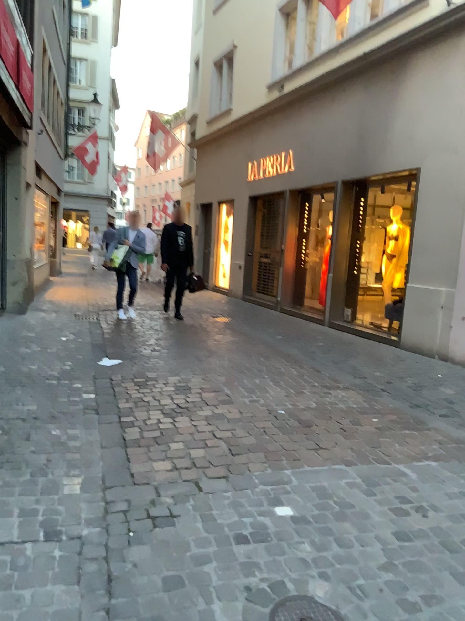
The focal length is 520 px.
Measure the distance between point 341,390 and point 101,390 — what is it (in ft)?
6.88

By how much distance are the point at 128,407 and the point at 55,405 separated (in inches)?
21.1

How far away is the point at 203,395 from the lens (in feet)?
14.1

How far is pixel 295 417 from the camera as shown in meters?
3.83

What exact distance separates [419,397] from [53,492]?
325cm

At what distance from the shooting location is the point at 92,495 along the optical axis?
2.52 m

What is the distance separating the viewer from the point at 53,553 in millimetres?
2045

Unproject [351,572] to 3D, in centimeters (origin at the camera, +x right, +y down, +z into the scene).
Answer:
(47, 105, 201)

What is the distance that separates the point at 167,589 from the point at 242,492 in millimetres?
802

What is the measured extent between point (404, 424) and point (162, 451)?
1847 mm

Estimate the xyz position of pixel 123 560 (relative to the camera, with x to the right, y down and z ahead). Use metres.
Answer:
(-0.43, 1.01, 2.04)

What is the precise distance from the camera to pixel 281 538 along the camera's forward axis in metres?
2.23

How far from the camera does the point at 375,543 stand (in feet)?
7.30

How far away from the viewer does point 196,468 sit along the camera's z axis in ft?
9.45

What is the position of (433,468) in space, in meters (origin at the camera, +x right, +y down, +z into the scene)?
(1.20, 0.98, 3.08)

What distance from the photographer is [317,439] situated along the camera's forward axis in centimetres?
341

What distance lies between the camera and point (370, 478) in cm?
288
